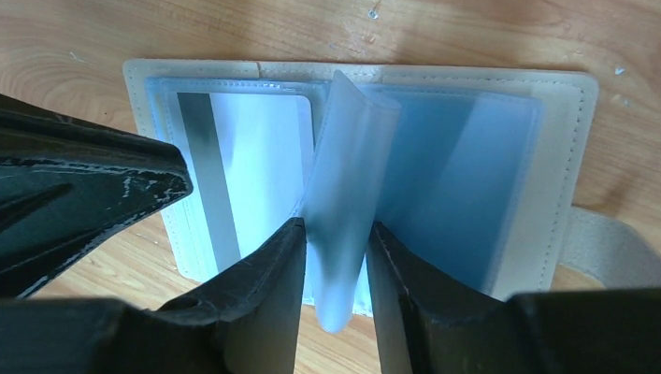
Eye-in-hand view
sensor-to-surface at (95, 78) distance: 7 inches
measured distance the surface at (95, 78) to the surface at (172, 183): 3 inches
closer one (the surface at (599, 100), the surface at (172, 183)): The surface at (599, 100)
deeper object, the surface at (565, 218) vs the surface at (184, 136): The surface at (184, 136)
